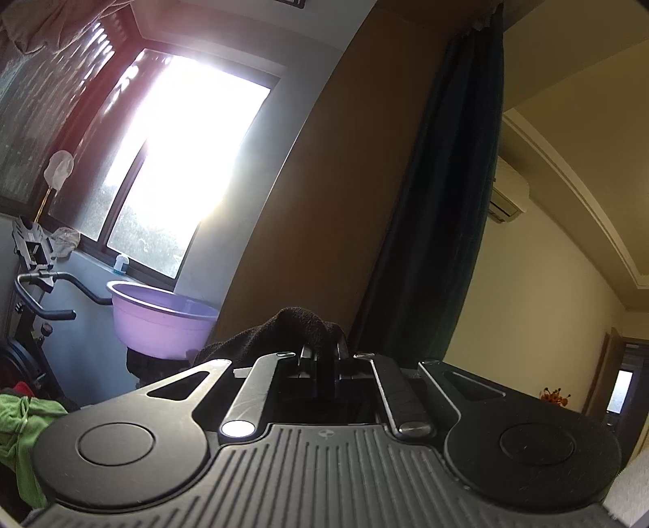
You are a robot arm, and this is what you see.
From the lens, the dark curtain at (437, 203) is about 0.682 m away.
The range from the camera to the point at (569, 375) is 1.821 m.
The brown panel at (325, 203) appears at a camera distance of 0.730 m.
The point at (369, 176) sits 0.755 m from the camera.
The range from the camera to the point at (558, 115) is 1.078 m.
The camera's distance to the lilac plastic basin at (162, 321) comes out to 0.779 m.
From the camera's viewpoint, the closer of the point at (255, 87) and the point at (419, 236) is the point at (419, 236).
